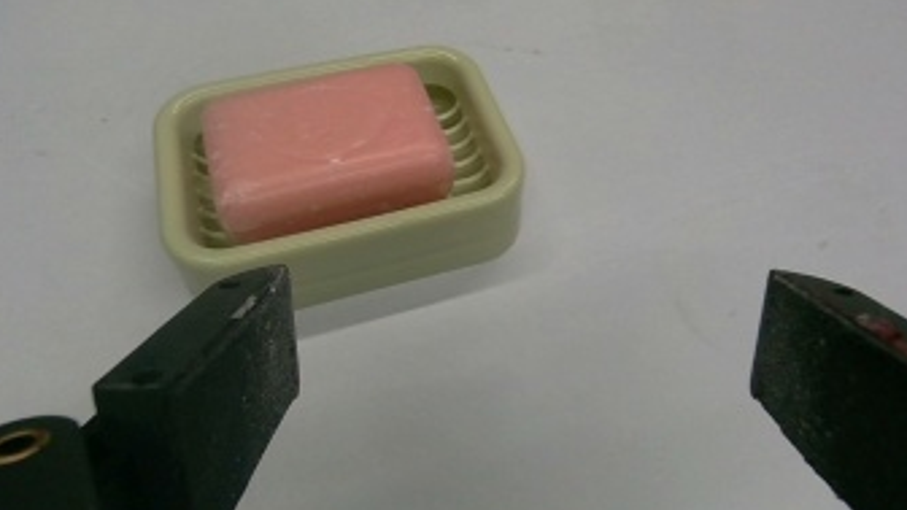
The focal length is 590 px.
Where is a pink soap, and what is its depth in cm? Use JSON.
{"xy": [325, 147], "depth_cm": 18.7}
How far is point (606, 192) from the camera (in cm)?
24.0
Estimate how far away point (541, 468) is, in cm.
18.1
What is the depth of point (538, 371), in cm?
19.8
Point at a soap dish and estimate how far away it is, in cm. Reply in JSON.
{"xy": [384, 249], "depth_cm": 19.5}
